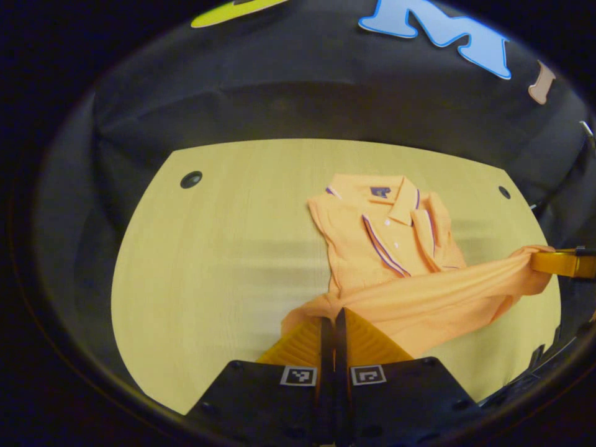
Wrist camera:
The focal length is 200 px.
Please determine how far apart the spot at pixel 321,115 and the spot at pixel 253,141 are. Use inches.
about 7 inches
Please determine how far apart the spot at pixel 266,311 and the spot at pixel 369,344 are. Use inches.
about 7 inches
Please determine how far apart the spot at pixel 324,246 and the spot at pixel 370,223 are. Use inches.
about 3 inches
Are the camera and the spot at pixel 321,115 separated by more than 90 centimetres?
no
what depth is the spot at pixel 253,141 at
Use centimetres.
about 47 centimetres
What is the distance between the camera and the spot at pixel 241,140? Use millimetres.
about 468 millimetres
